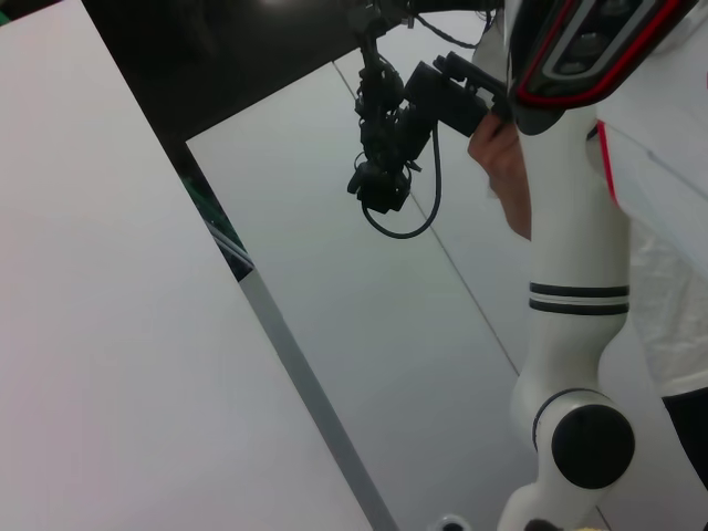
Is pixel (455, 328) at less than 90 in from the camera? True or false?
True
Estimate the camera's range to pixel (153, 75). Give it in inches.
Approximately 92.8 in.
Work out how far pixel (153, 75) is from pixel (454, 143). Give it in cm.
About 149.4 cm.
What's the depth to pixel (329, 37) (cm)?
I'd say 242.9 cm.
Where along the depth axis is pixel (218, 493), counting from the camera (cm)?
Pixel (218, 493) sits about 78.3 cm away.
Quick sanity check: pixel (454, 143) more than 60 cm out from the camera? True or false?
True
